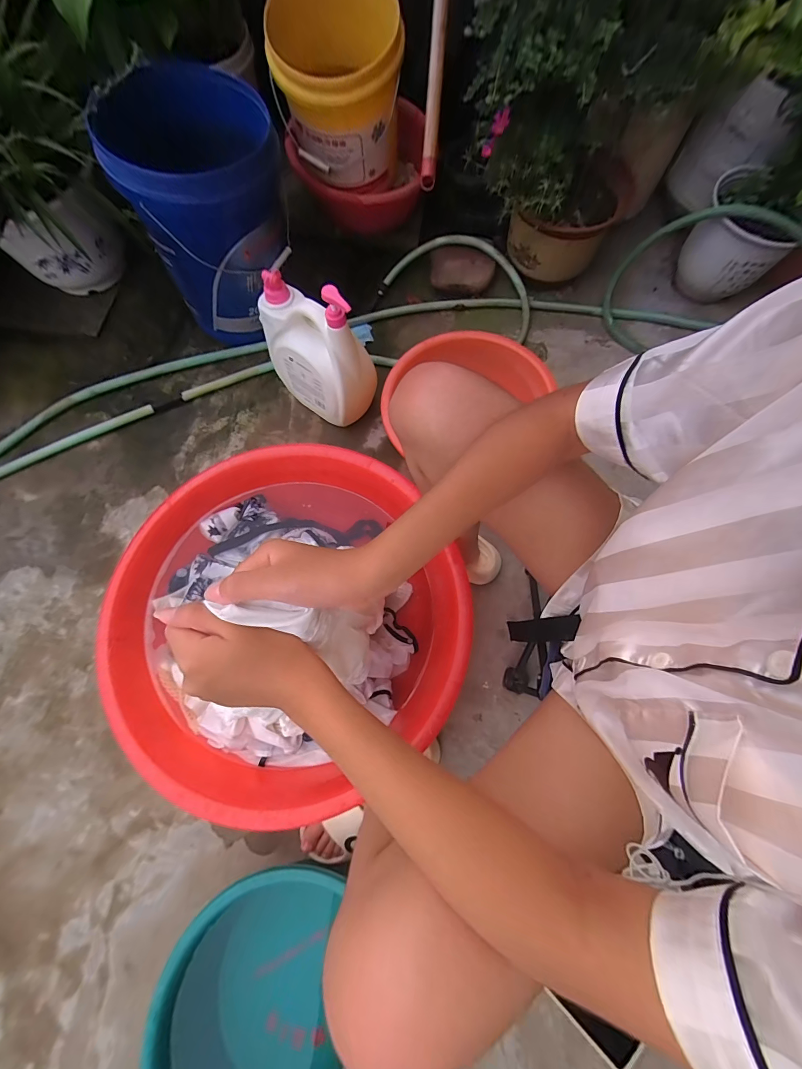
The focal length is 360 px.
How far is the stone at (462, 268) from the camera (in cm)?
95.9
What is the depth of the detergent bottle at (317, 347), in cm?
76.1
